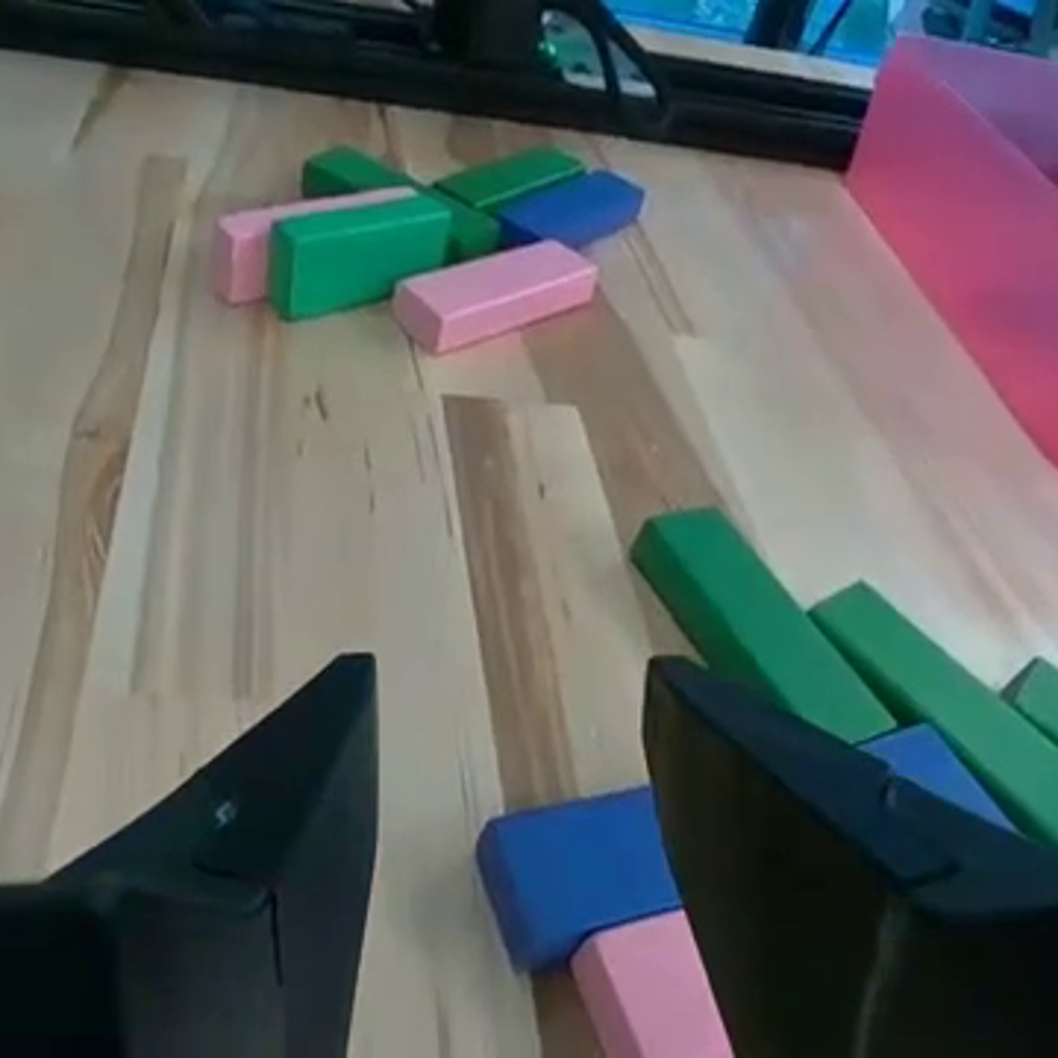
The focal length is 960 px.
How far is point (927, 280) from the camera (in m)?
0.41
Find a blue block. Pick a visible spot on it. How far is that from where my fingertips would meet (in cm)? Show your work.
Where the fingertips would meet: at (541, 693), depth ≈ 10.9 cm
Blue block: at (580, 865), depth ≈ 17.6 cm
Ahead = object depth − fingertip depth = 17.6 − 10.9 = 6.7 cm
Right of the fingertips ≈ 1.4 cm
Down from the fingertips ≈ 4.3 cm
Distance = √(ahead² + right² + down²) = √(6.7² + 1.4² + 4.3²) = 8.1 cm
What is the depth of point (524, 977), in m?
0.17
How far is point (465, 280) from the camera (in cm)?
31.6
